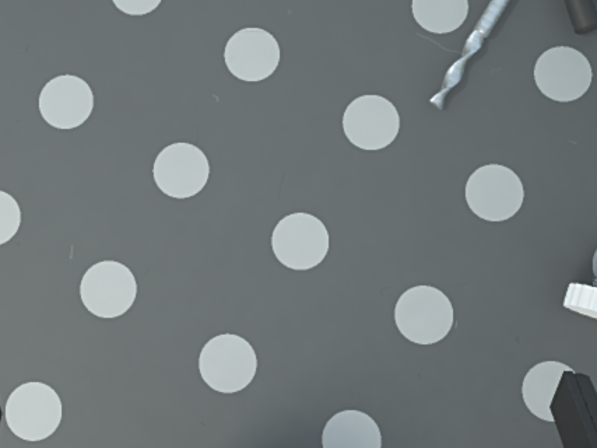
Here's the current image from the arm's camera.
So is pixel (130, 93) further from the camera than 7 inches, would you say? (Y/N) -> Y
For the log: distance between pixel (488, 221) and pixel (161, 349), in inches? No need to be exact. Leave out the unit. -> 5
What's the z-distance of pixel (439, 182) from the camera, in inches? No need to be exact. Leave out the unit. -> 13
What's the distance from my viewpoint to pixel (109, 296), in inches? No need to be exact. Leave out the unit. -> 13
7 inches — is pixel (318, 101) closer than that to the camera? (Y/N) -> N
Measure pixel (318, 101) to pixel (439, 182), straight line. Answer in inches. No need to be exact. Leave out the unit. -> 2
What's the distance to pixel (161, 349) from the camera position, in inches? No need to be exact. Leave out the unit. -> 13
